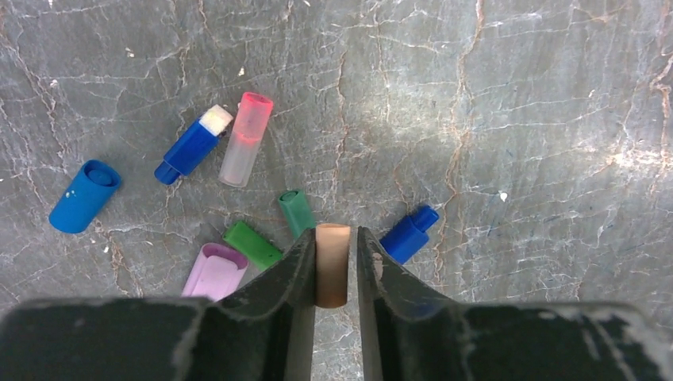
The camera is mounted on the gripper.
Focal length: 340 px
- the pink highlighter located at <255, 106> grasp width: 0.5 inches
- the pink highlighter located at <255, 106> estimated length: 1.5 inches
- the pink highlighter located at <255, 106> distance from viewpoint: 5.3 inches
